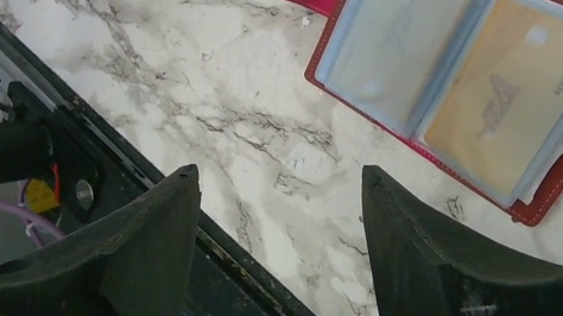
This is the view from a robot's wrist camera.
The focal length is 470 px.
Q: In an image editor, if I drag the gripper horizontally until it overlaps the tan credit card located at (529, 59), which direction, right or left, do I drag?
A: right
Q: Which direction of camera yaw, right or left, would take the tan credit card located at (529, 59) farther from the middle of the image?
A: left
